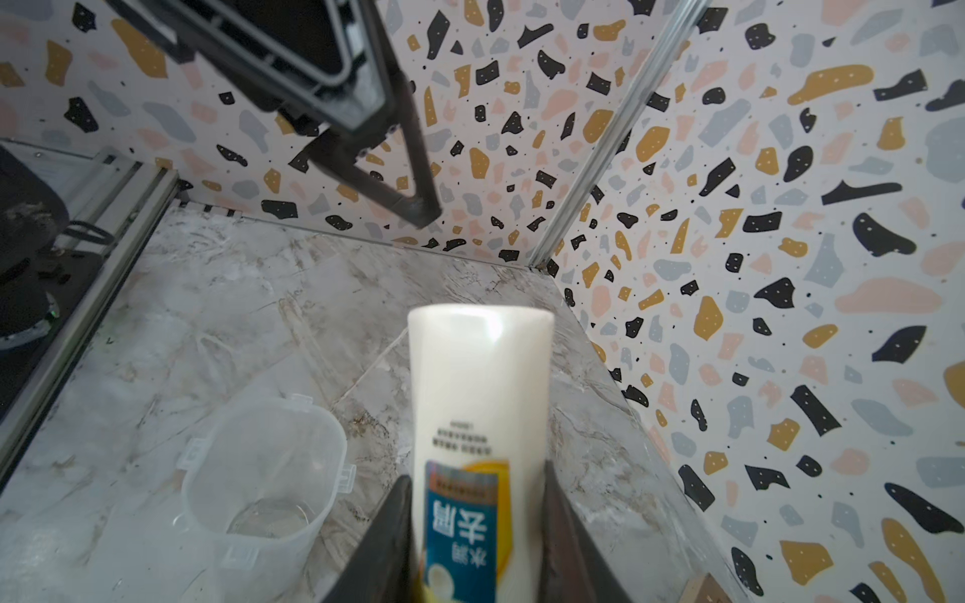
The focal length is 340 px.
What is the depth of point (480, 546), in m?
0.071
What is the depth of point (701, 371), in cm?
52.7
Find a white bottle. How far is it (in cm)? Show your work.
Pixel: (480, 350)
Edges: (414, 453), (546, 453)
Span in pixels = 546 - 414 = 132 px
Real span ≈ 3.2 cm
Distance from the camera = focal length · real span / span in pixels = 340 · 3.2 / 132 = 8.2 cm
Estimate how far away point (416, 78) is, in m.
0.550
